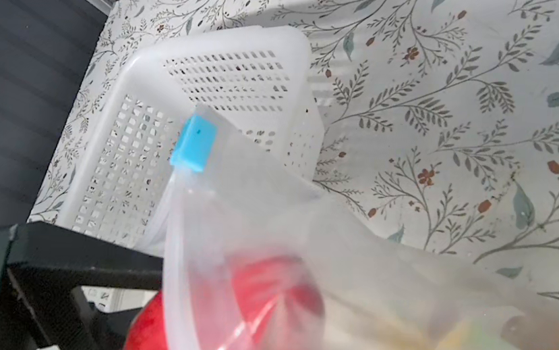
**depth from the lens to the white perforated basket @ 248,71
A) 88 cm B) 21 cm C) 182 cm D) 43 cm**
D) 43 cm

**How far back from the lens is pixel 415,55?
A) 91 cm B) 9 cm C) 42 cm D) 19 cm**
C) 42 cm

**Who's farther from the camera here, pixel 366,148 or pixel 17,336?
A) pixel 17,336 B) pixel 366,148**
B) pixel 366,148

